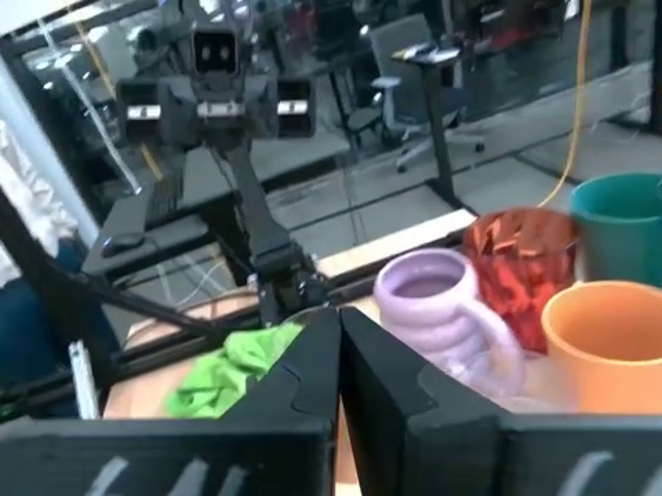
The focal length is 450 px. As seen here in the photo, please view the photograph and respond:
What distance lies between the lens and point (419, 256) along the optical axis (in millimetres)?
404

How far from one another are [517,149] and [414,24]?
124.2 centimetres

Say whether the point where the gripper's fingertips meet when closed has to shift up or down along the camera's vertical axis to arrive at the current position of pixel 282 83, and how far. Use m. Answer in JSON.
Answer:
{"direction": "up", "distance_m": 0.190}

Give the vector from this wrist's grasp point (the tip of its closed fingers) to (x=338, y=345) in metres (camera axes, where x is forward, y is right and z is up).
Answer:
(-0.026, -0.001, 0.000)

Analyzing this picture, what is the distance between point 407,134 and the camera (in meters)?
3.83

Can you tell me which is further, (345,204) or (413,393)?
(345,204)

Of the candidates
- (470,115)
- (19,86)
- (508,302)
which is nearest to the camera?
(508,302)

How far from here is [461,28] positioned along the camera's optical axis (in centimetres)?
242.1

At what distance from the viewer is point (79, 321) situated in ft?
2.40

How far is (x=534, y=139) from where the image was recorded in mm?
3540

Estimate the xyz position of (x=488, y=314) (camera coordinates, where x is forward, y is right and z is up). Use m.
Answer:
(0.335, 0.114, -0.049)

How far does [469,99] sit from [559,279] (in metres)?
3.80

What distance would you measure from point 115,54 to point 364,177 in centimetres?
218.3

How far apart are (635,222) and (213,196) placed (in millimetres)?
1004

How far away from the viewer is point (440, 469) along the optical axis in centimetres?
4.9

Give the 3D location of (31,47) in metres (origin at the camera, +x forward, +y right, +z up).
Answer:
(3.126, -2.220, 1.486)

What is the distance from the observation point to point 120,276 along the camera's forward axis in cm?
116.2

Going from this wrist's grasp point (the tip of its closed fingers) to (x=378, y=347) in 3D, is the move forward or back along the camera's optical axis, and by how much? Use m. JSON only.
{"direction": "back", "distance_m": 0.027}

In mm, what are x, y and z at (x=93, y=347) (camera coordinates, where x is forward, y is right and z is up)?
(759, -421, -177)

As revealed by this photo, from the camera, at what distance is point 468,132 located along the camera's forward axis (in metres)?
3.94

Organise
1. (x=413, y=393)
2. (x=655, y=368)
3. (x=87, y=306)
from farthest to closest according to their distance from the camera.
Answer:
(x=87, y=306) → (x=655, y=368) → (x=413, y=393)

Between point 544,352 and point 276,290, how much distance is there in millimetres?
476

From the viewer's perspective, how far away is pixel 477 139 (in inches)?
149.16

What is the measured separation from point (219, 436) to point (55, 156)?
3967 millimetres

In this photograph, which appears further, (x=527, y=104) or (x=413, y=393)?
(x=527, y=104)

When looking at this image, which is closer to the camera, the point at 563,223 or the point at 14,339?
the point at 563,223

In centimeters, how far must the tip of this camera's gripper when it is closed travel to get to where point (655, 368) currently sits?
23.5
